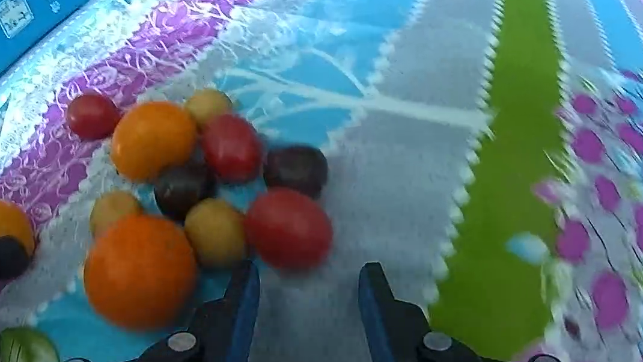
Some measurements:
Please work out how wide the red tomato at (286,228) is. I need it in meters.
0.030 m.
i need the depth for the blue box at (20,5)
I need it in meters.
0.239 m.
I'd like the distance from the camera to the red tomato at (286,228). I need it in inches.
4.7 in.
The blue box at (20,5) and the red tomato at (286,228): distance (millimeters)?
341 mm.
